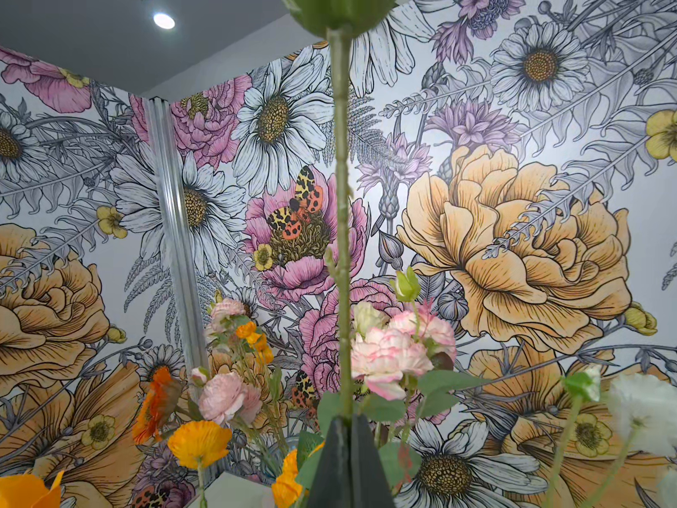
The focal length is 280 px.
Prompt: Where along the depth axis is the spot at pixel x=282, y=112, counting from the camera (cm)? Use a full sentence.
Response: Along the camera's viewing axis, the spot at pixel x=282, y=112 is 63 cm out.

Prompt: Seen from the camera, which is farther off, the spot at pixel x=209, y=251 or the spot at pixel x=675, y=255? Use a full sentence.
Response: Between the spot at pixel x=209, y=251 and the spot at pixel x=675, y=255, the object deeper in the scene is the spot at pixel x=209, y=251.

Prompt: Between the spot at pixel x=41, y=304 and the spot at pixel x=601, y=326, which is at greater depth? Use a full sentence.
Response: Between the spot at pixel x=41, y=304 and the spot at pixel x=601, y=326, the greater distance from the camera belongs to the spot at pixel x=41, y=304.

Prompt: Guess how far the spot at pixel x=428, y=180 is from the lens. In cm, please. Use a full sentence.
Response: The camera sees the spot at pixel x=428, y=180 at a depth of 50 cm.

